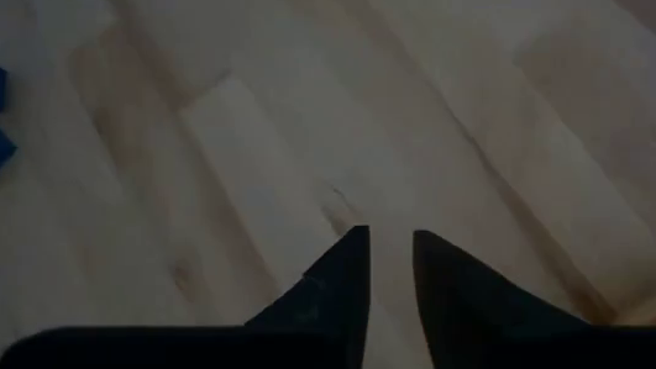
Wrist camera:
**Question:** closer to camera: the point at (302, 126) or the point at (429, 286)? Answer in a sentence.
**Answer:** Of the point at (302, 126) and the point at (429, 286), nearest the camera position is the point at (429, 286).

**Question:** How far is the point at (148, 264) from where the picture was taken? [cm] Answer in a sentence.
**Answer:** By my estimate, the point at (148, 264) is 24.2 cm from the camera.

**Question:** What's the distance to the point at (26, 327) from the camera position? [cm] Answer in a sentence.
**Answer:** In camera coordinates, the point at (26, 327) has a depth of 25.0 cm.

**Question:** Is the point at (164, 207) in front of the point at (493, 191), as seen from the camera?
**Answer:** no

